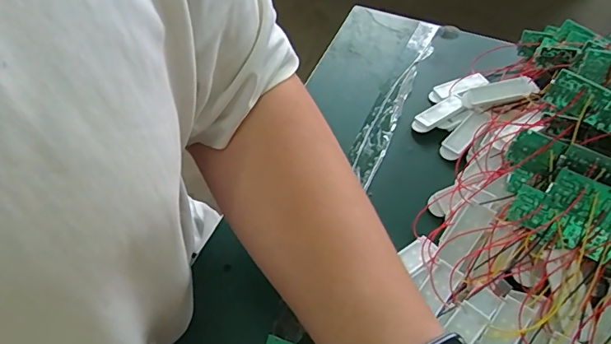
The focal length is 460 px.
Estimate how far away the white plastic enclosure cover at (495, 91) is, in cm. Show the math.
Endpoints: (462, 104), (535, 84)
Real span: about 7.0 cm
Span in pixels = sqrt((535 - 462)^2 + (104 - 84)^2) = 76 px
Distance from the camera = focal length * real span / span in pixels = 460 * 7.0 / 76 = 42.4 cm
